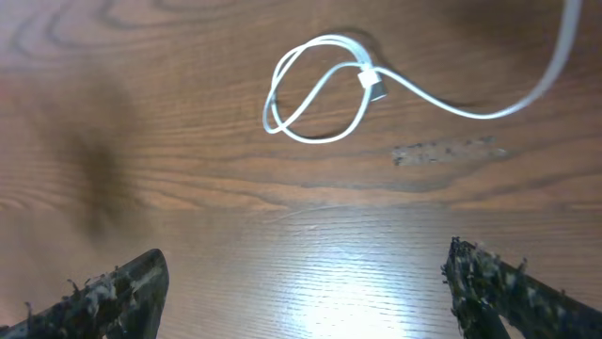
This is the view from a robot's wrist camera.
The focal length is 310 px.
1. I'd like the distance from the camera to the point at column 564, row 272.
21.5 centimetres
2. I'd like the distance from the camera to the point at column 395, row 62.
25.3 centimetres
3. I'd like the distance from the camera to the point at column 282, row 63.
29.2 centimetres
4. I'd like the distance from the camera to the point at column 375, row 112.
26.1 centimetres
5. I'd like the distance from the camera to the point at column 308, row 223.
28.8 centimetres
